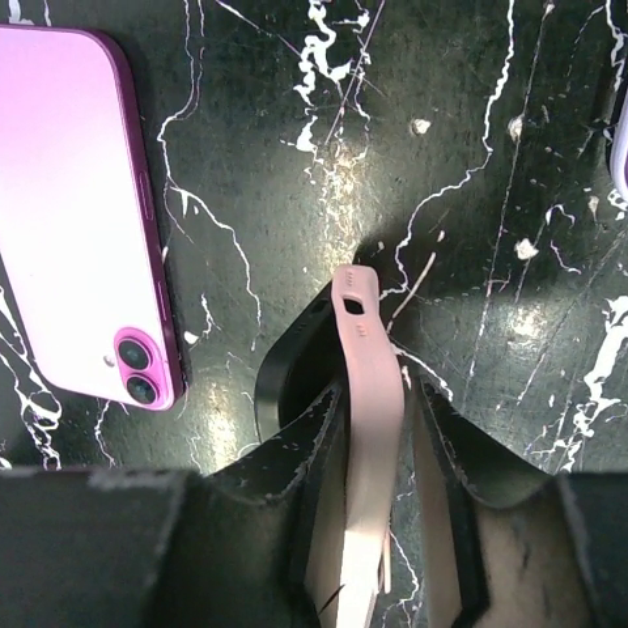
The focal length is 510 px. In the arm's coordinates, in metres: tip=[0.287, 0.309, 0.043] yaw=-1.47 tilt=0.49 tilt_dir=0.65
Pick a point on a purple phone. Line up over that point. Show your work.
Purple phone: at (50, 117)
Going straight down, the gripper lands at: (409, 329)
Offset right in the image ≈ -0.122 m
Offset up in the image ≈ 0.071 m
Image right, in the arm's axes = (cos(yaw), sin(yaw)) = (cos(-1.47), sin(-1.47)) = (0.101, -0.995)
Image up, in the arm's axes = (-sin(yaw), cos(yaw)) = (0.995, 0.101)
Move = offset right · image right + offset up · image up = -0.122 · (0.101, -0.995) + 0.071 · (0.995, 0.101) = (0.058, 0.129) m
Goal = tip + move = (0.287, 0.309) + (0.058, 0.129) = (0.345, 0.438) m
Length of the move = √(0.058² + 0.129²) = 0.141 m
Lined up already (within 0.02 m)? 0.141 ≥ 0.02, so no
